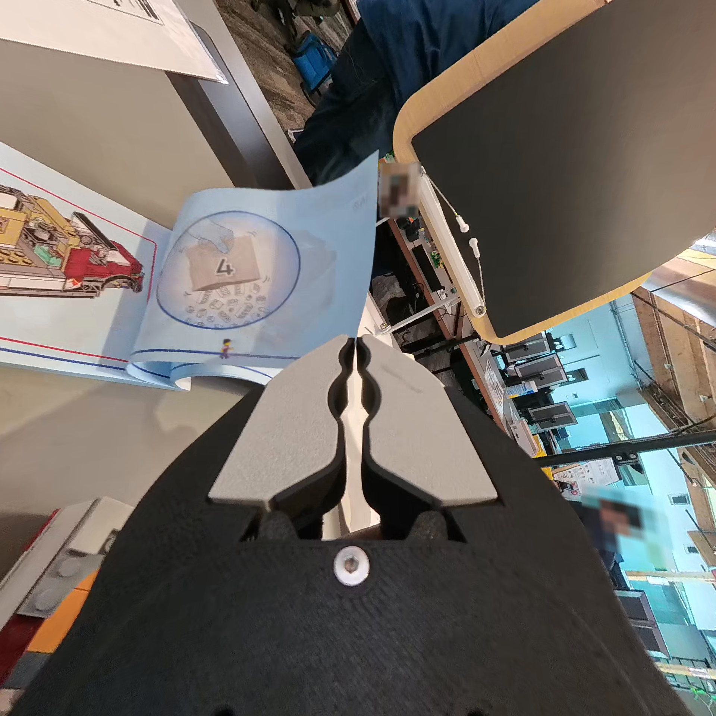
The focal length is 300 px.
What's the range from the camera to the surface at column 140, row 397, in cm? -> 18.4 cm
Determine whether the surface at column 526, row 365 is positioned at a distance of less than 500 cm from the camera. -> yes
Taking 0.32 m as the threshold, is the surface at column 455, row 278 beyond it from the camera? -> yes
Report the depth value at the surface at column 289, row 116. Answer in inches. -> 101.1 in
